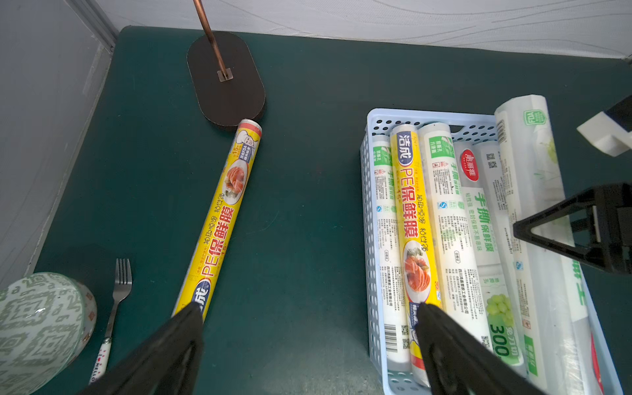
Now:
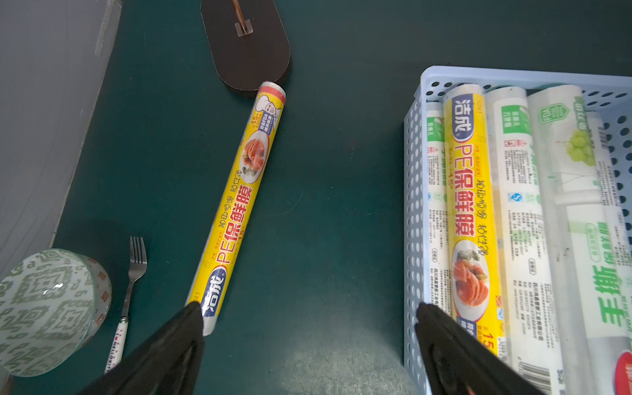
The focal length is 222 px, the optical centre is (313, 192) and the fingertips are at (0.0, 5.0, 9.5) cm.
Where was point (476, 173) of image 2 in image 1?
[416, 190]
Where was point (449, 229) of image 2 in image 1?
[399, 233]
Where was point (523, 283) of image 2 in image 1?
[452, 270]
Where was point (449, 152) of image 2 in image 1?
[396, 174]
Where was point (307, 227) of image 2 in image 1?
[283, 241]
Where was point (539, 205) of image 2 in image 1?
[460, 210]
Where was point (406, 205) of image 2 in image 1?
[364, 217]
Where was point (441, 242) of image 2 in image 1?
[391, 244]
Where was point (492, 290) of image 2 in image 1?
[432, 277]
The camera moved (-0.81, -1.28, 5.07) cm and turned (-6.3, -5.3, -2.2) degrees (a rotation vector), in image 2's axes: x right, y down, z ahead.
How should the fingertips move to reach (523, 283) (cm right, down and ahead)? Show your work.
In image 1: (452, 270)
Lens distortion: small
Without the rotation = (452, 270) rotated by (6.3, 5.3, 2.2) degrees = (474, 253)
Parallax in x = 474 − 523 = -49 px
Pixels from centre = 474 − 313 = 161 px
Depth = (focal length × move right − pixels from centre × move ahead) / parallax = (222 × (-0.81) − 161 × 5.07) / (-49) = (-179.82 − 816.27) / (-49) = -996.09 / (-49) = 20.3 cm
Right of the camera ≈ 19.4 cm
Down from the camera ≈ 7.8 cm
From the fingertips = (right, down, depth) − fingertips = (19.4, 7.8, 20.3) − (0.0, 5.0, 9.5) = (19.4, 2.8, 10.8) cm
Would the fingertips close on that exact spot? no
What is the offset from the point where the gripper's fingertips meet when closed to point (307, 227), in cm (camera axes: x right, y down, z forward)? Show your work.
In image 1: (283, 241)
Lens distortion: small, but non-square pixels can throw off triangulation
Estimated depth ≈ 29.7 cm
Right of the camera ≈ -0.8 cm
Down from the camera ≈ 4.4 cm
From the fingertips = (right, down, depth) − fingertips = (-0.8, 4.4, 29.7) − (0.0, 5.0, 9.5) = (-0.8, -0.6, 20.2) cm
Would the fingertips close on that exact spot? no
